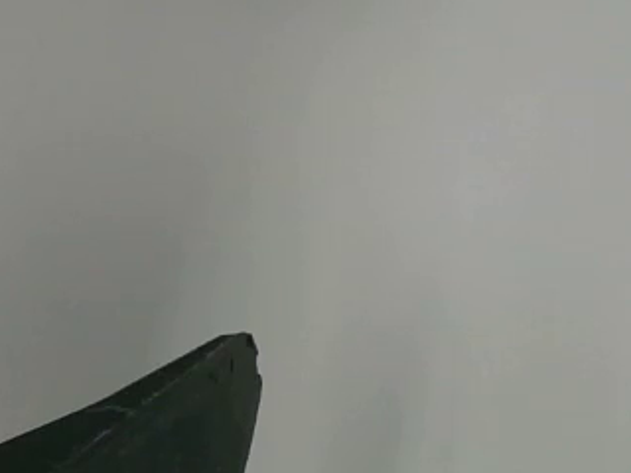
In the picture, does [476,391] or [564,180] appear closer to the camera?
[476,391]

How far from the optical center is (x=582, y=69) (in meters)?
0.403

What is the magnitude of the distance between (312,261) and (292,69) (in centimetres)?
8.4

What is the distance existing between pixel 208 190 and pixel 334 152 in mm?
54

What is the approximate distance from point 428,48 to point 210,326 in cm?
16.1

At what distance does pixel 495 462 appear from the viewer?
0.330 m

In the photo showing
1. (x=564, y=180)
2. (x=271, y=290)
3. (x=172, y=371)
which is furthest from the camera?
(x=564, y=180)

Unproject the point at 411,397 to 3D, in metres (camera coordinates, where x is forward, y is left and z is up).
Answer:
(0.332, -0.038, -0.063)

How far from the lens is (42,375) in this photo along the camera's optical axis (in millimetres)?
311

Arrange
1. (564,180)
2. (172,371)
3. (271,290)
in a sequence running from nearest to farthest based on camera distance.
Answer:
1. (172,371)
2. (271,290)
3. (564,180)

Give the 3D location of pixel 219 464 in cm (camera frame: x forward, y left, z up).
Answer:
(13.8, 1.4, -3.6)

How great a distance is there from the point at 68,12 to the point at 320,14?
10.0cm

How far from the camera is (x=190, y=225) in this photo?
0.338 metres

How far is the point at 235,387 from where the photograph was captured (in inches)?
5.73

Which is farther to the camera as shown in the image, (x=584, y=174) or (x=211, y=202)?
(x=584, y=174)

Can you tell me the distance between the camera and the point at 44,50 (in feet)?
1.149

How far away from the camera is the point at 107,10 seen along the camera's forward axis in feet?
1.184

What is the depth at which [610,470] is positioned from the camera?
1.108 ft

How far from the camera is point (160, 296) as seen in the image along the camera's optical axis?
32.7 centimetres

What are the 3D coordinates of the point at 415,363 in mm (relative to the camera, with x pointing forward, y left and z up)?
(337, -40, -50)

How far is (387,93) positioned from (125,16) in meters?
0.109

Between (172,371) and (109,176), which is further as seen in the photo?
(109,176)

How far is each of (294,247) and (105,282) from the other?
6.9 cm
